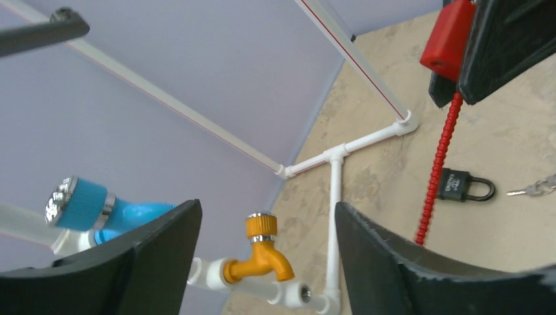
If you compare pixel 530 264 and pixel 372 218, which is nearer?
pixel 530 264

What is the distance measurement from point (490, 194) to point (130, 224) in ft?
1.651

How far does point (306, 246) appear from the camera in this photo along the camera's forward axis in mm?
678

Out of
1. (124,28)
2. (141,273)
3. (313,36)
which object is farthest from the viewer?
(313,36)

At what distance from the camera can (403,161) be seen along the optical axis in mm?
601

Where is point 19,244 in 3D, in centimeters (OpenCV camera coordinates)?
(-51.4, 16.5, 54.5)

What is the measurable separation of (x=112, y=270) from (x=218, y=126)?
0.659 meters

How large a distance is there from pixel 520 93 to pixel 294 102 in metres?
0.553

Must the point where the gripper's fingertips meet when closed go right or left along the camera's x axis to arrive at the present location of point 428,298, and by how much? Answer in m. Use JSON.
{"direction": "right", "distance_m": 0.037}

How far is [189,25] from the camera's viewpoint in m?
0.673

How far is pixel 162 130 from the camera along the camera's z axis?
67.1 centimetres

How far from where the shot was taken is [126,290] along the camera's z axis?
76 mm

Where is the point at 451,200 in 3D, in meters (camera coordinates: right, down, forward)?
(0.298, 0.071, 0.492)

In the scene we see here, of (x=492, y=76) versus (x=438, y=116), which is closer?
(x=492, y=76)

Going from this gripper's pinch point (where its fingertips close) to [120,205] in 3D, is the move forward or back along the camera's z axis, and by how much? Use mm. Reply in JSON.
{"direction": "forward", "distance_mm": 73}

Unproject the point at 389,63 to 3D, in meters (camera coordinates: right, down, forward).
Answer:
(0.300, -0.272, 0.789)

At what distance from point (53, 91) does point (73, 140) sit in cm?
10.1

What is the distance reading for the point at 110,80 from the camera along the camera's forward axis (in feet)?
1.959

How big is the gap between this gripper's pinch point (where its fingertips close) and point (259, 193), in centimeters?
70.4

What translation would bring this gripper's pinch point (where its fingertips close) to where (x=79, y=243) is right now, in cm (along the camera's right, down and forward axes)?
(-18.8, 5.6, 12.0)

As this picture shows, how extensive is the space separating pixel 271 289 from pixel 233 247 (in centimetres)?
40.6

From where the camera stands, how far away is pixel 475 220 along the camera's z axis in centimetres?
45.2

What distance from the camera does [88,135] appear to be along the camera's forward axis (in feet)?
1.929

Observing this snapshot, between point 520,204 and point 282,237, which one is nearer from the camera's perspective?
point 520,204

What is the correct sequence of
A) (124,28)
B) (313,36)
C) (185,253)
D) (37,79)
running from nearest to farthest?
(185,253)
(37,79)
(124,28)
(313,36)

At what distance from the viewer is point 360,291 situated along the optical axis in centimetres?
10.1

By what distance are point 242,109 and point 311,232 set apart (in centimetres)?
37.7
